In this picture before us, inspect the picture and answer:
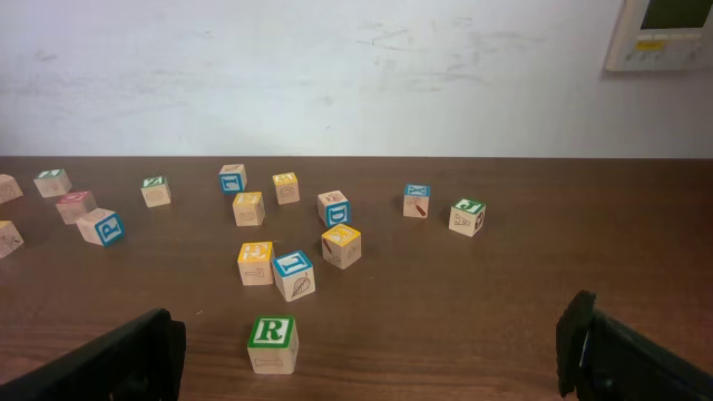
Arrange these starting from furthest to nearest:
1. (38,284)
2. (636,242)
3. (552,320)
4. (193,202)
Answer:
1. (193,202)
2. (636,242)
3. (38,284)
4. (552,320)

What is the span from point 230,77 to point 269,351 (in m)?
0.463

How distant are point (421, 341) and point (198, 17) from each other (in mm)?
542

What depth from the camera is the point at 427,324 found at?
309mm

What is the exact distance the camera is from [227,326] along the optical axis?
31.2 centimetres

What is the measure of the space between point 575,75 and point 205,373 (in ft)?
2.036

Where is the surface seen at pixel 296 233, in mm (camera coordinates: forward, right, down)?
(433, -68, 41)

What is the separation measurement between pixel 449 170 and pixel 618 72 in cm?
29.2

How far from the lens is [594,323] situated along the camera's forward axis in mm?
80

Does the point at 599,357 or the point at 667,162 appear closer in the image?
the point at 599,357

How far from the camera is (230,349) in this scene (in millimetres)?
292

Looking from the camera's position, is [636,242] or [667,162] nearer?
[636,242]

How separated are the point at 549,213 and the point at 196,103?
0.563 metres

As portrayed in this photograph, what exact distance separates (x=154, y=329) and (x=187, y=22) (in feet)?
1.922

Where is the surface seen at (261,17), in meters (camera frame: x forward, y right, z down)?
(0.534, -0.137, -0.270)

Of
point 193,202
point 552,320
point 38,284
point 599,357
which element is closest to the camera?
point 599,357

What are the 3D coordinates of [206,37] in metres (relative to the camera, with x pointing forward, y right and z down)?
(0.551, -0.225, -0.248)

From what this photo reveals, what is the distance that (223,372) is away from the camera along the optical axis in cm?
27.4

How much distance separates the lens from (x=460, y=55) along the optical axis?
54.4cm

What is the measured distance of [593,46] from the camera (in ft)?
1.730

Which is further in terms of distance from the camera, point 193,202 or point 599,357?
point 193,202

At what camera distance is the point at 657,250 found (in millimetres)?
392

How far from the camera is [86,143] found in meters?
0.652
